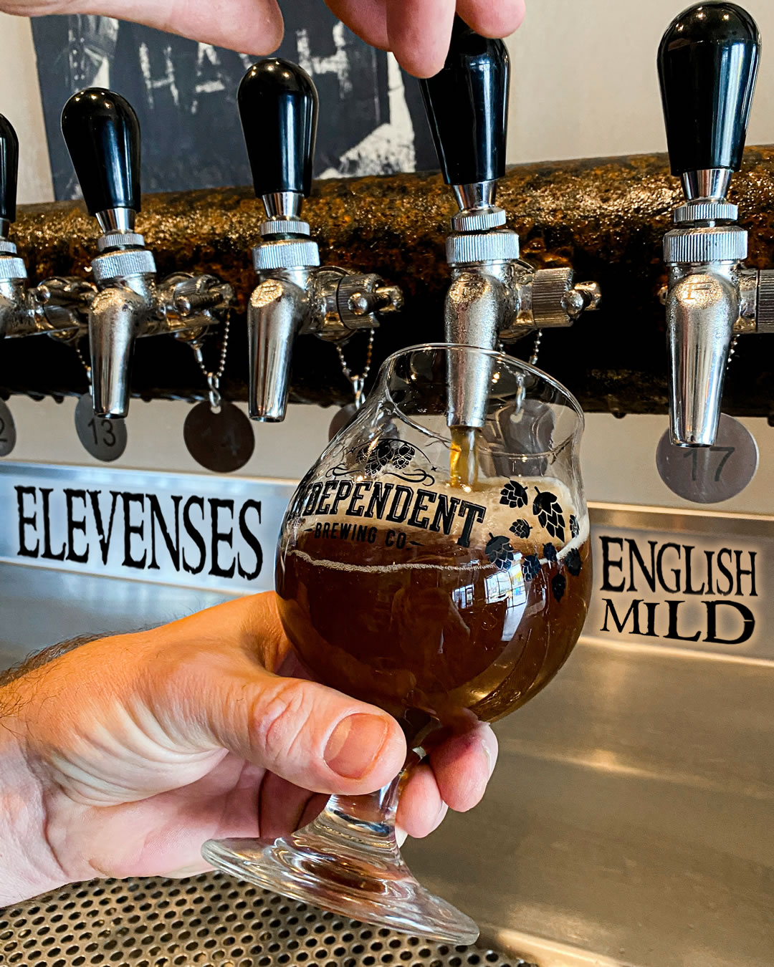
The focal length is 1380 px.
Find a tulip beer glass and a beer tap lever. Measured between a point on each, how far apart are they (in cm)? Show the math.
Tulip beer glass: pixel (427, 601), depth ~ 40.7 cm
Beer tap lever: pixel (481, 223), depth ~ 47.4 cm
Offset across the image ~ 12.6 cm
Depth offset = 47.4 - 40.7 = 6.7 cm
Straight-line distance = sqrt(offset across the image**2 + depth offset**2) = sqrt(12.6**2 + 6.7**2) = 14.3 cm
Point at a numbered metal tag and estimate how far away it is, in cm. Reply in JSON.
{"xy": [709, 464], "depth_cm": 56.0}
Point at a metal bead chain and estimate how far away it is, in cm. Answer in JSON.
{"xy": [221, 365], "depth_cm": 62.3}
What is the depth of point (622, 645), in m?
0.643
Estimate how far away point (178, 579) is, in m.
0.763
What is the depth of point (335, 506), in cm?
42.1
